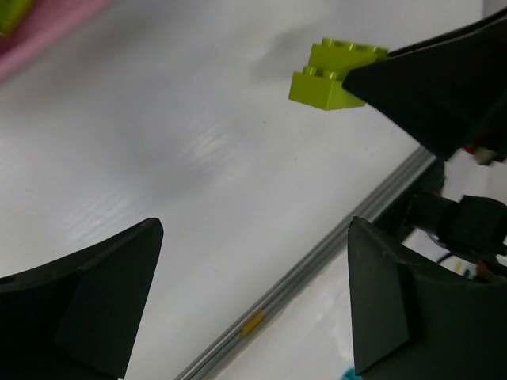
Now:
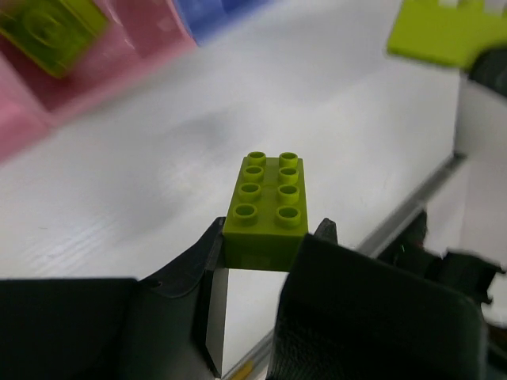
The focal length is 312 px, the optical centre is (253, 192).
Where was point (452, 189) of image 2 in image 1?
hidden
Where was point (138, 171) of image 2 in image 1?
[108, 128]
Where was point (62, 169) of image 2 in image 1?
[28, 132]
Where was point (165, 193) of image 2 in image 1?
[141, 149]
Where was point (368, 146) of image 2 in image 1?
hidden
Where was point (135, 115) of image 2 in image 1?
[94, 69]
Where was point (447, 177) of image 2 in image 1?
hidden
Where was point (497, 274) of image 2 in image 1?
out of view
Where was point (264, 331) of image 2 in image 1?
[269, 280]
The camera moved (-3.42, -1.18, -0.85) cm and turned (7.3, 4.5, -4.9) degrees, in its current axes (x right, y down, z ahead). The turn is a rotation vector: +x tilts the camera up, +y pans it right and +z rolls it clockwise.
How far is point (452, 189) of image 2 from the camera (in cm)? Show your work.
Match in image 1: hidden, so can't triangulate
Depth by eye: about 61.8 cm
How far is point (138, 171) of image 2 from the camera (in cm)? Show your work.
Match in image 1: (108, 128)
Lens distortion: small
Corrected for the turn = (108, 128) rotated by (-7.3, -4.5, 4.9) degrees = (85, 153)
Disparity in x = 85 - 138 = -53 px
Pixels from centre = 85 - 253 = -168 px
Depth = (focal length * move right - pixels from centre * move ahead) / disparity = (312 * (-3.42) - (-168) * (-0.85)) / (-53) = (-1067.04 - 142.8) / (-53) = -1209.84 / (-53) = 22.8 cm
